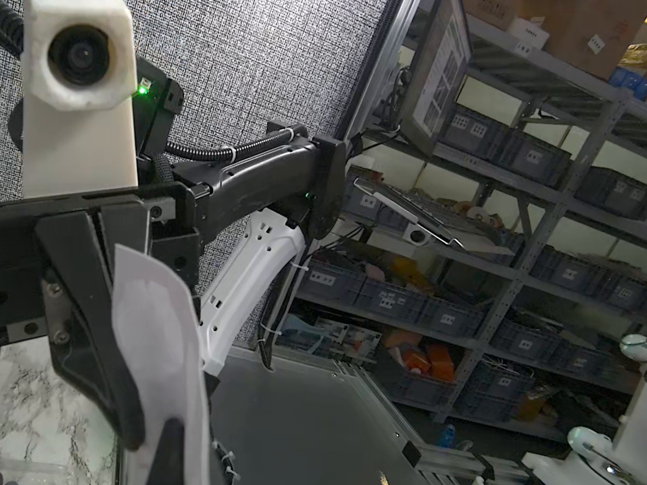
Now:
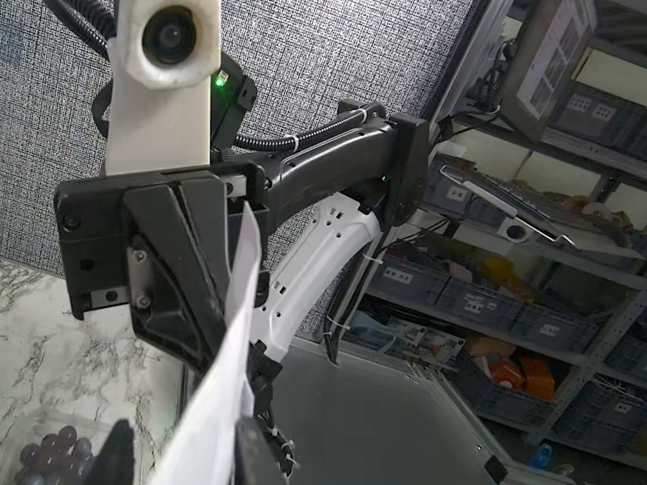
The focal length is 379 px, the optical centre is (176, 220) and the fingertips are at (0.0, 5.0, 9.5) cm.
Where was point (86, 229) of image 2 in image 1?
out of view
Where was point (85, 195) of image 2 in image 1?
out of view
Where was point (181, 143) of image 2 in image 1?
[103, 165]
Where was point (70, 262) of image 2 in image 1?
out of view
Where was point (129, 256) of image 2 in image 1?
[44, 289]
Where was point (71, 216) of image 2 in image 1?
out of view
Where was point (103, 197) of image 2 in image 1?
[14, 225]
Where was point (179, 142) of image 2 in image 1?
[101, 164]
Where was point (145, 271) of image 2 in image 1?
[63, 304]
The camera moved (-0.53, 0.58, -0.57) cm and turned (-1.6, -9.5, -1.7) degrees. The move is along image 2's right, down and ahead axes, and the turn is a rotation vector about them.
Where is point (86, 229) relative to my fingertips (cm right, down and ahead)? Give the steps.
Same point in image 1: out of view, so can't triangulate
Depth ≈ 15.1 cm
Right of the camera = (x - centre x) · depth / focal length = (86 - 176) · 15.1 / 379 = -3.6 cm
Down from the camera = (y - centre y) · depth / focal length = (229 - 220) · 15.1 / 379 = 0.4 cm
From the fingertips = (right, down, depth) - fingertips = (-3.6, 0.4, 15.1) - (0.0, 5.0, 9.5) = (-3.6, -4.6, 5.6) cm
Between the fingers? no
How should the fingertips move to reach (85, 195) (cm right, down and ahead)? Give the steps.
Same point in image 1: out of view, so can't triangulate
Depth ≈ 14.5 cm
Right of the camera = (x - centre x) · depth / focal length = (85 - 176) · 14.5 / 379 = -3.5 cm
Down from the camera = (y - centre y) · depth / focal length = (195 - 220) · 14.5 / 379 = -1.0 cm
From the fingertips = (right, down, depth) - fingertips = (-3.5, -1.0, 14.5) - (0.0, 5.0, 9.5) = (-3.5, -6.0, 5.0) cm
Between the fingers? no
